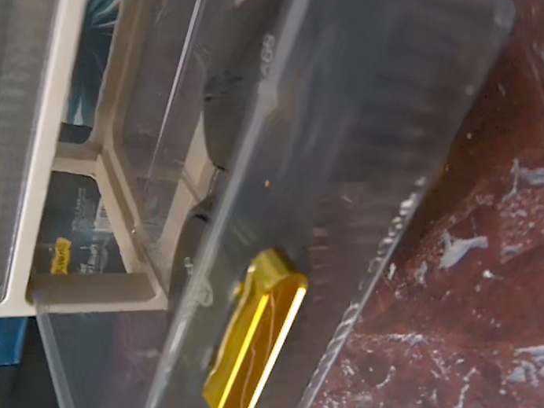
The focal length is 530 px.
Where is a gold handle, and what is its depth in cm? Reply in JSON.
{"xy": [275, 288], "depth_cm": 12.8}
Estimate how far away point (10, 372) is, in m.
0.550
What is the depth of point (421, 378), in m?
0.242
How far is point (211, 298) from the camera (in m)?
0.132
